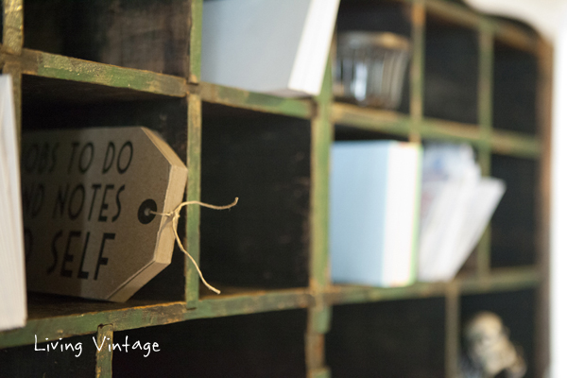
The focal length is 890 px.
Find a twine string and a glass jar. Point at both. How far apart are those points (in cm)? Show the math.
Twine string: at (177, 236), depth ≈ 45.0 cm
Glass jar: at (370, 68), depth ≈ 61.2 cm
Gap in the image plane ≈ 15.7 cm
Depth gap = 61.2 - 45.0 = 16.2 cm
Distance = √(gap in the image plane² + depth gap²) = √(15.7² + 16.2²) = 22.6 cm
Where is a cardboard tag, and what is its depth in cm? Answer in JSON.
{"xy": [98, 210], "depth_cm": 47.1}
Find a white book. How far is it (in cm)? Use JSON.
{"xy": [373, 213], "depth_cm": 58.7}
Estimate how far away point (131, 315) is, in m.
0.44
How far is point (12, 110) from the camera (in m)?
0.40
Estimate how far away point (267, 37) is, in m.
0.51
